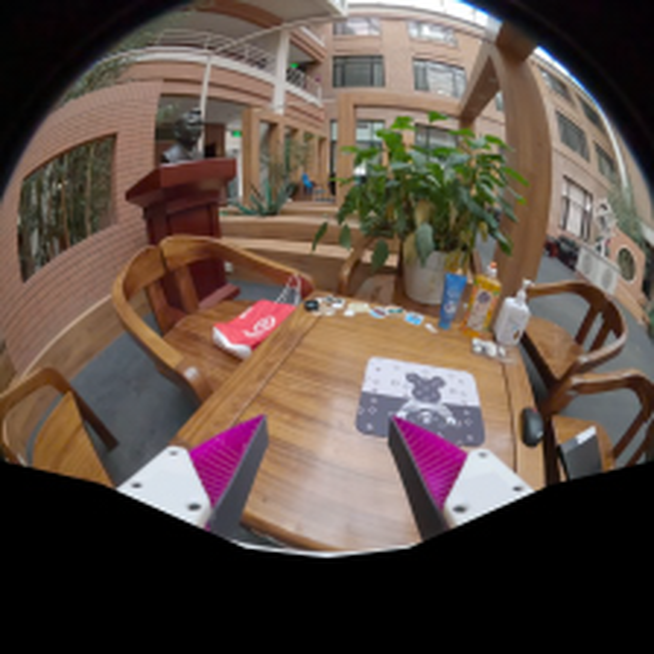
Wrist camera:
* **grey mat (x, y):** (418,398)
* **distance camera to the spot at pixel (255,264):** 102cm
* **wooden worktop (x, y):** (293,439)
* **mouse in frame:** yep
